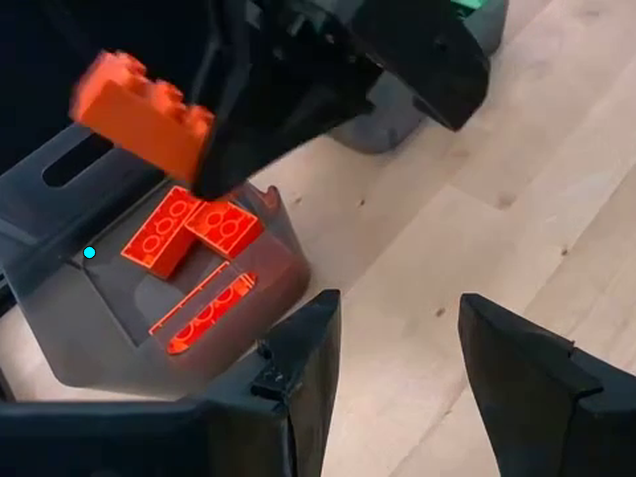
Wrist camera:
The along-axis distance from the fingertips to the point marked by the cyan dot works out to 8.8in.
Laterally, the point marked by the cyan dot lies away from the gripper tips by 9.0in to the left.
